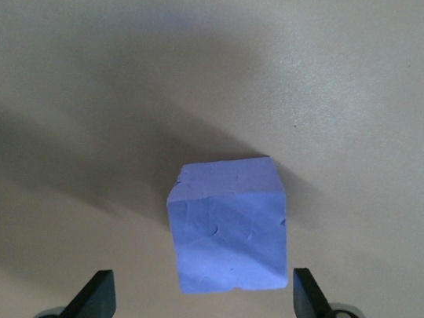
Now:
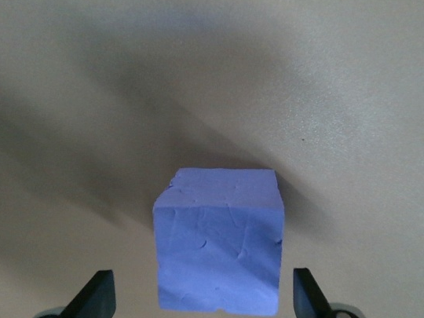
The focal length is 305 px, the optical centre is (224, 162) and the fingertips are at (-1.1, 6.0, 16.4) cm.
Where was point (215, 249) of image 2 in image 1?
[226, 234]
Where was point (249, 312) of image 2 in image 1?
[262, 287]
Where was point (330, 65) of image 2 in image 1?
[313, 55]
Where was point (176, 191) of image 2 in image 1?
[185, 186]
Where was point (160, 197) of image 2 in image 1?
[171, 193]
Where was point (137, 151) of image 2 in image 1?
[141, 152]
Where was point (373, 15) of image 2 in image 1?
[347, 5]
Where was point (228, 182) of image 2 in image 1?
[231, 173]
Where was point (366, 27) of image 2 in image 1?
[342, 16]
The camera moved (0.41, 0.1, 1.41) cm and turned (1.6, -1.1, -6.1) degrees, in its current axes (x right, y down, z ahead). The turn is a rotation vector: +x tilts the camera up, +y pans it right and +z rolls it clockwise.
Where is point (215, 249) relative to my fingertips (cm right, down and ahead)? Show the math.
Same point in image 1: (226, 234)
Lens distortion: small
With the camera's turn undone = (226, 234) rotated by (-1.6, 1.1, 6.1) degrees = (224, 243)
Parallax in x = 224 − 215 = 9 px, too small to triangulate
Depth by eye ≈ 14.0 cm
Right of the camera = (x − centre x) × depth ÷ focal length = (215 − 224) × 14.0 ÷ 305 = -0.4 cm
Down from the camera = (y − centre y) × depth ÷ focal length = (249 − 162) × 14.0 ÷ 305 = 4.0 cm
Offset = (right, down, depth) − fingertips = (-0.4, 4.0, 14.0) − (-1.1, 6.0, 16.4) = (0.7, -2.0, -2.4) cm
Between the fingers? no
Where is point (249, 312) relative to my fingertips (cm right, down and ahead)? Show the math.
Same point in image 1: (262, 287)
Lens distortion: small
With the camera's turn undone = (262, 287) rotated by (-1.6, 1.1, 6.1) degrees = (254, 301)
Parallax in y = 301 − 312 = -11 px
Pixels from centre = 301 − 162 = 139 px
Depth = (focal length × move down − pixels from centre × move ahead) ÷ parallax = (305 × 0.1 − 139 × 1.41) ÷ (-11) = (30.5 − 195.99) ÷ (-11) = -165.49 ÷ (-11) = 15.0 cm
Right of the camera = (x − centre x) × depth ÷ focal length = (249 − 224) × 15.0 ÷ 305 = 1.2 cm
Down from the camera = (y − centre y) × depth ÷ focal length = (312 − 162) × 15.0 ÷ 305 = 7.4 cm
Offset = (right, down, depth) − fingertips = (1.2, 7.4, 15.0) − (-1.1, 6.0, 16.4) = (2.3, 1.4, -1.4) cm
Between the fingers? maybe
